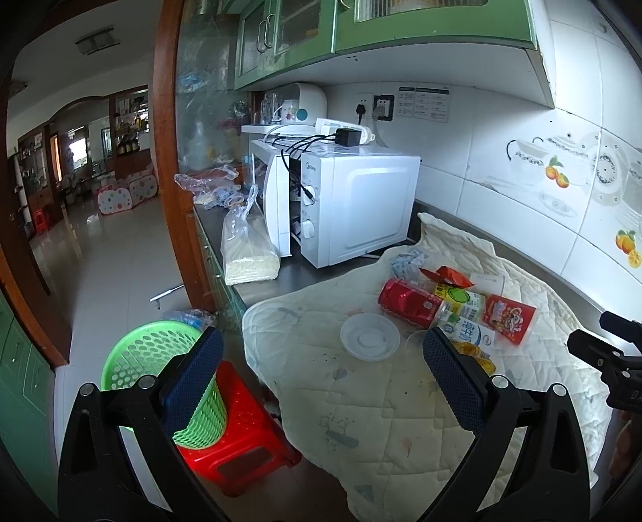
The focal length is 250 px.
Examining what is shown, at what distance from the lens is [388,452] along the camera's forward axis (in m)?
0.226

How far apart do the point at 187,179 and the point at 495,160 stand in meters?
1.022

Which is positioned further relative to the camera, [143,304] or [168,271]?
[168,271]

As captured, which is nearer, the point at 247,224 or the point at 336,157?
the point at 336,157

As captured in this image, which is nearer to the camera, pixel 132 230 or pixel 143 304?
pixel 143 304

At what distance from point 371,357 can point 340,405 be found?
95 mm

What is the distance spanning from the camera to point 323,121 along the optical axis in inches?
24.46

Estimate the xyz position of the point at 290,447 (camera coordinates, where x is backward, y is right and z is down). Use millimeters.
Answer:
(-676, -116, 655)

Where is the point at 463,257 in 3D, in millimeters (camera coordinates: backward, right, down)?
(-548, 350, -4)

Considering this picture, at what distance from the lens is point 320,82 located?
73.4 cm

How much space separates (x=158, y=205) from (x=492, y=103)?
3893 mm

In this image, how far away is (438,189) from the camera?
0.612m

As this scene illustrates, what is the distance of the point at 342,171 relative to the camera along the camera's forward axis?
0.444 meters

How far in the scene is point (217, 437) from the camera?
0.434 m

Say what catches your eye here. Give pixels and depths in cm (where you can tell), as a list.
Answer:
- white microwave (345, 209): 49.5 cm
- red stool (241, 442): 46.3 cm
- green mesh basket (161, 357)

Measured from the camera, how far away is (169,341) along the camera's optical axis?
471mm

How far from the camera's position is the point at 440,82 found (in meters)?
0.459

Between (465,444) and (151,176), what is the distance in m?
4.611
